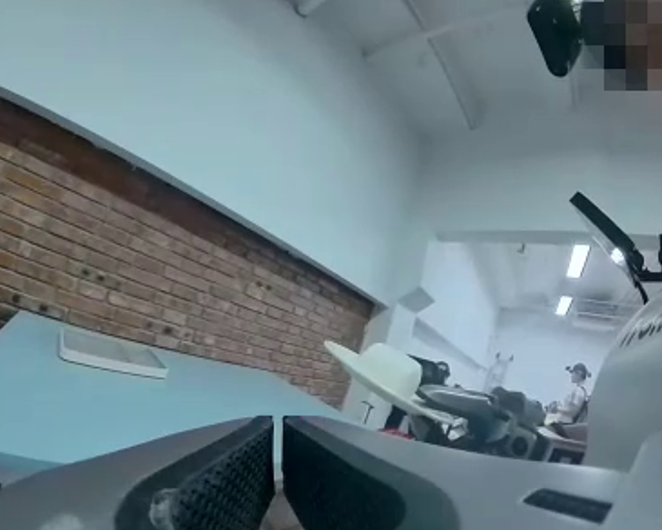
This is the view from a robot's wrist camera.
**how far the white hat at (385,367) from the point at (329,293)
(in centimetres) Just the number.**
158.6

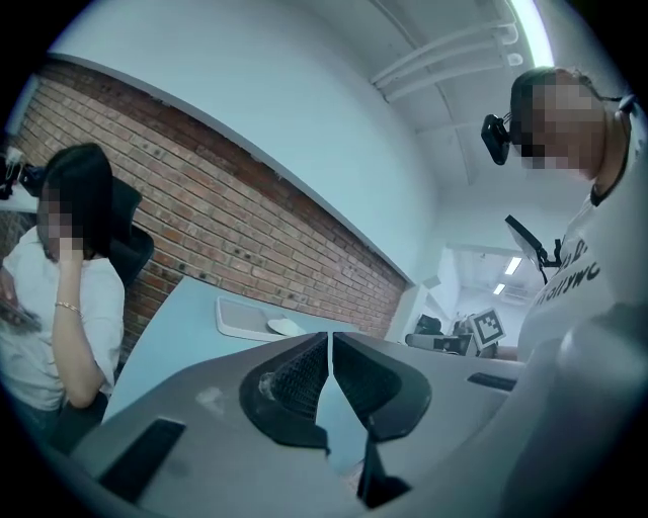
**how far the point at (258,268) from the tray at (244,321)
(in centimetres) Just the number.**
38.5

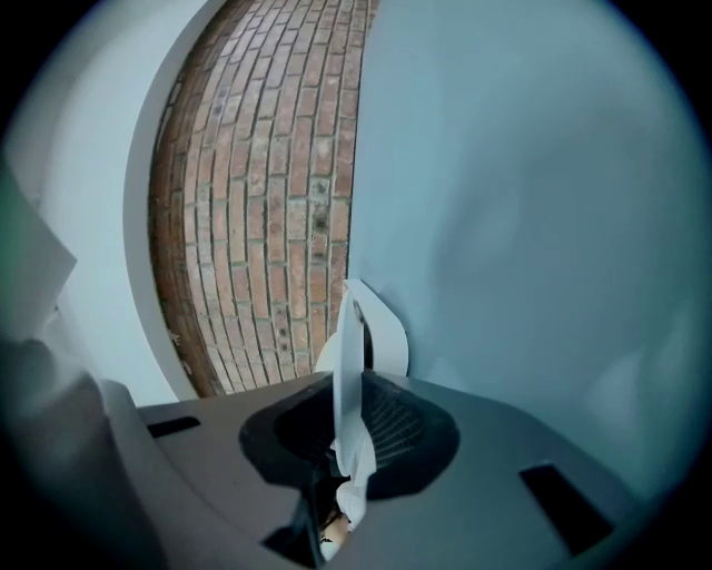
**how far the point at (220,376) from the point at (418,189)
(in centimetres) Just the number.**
87.5

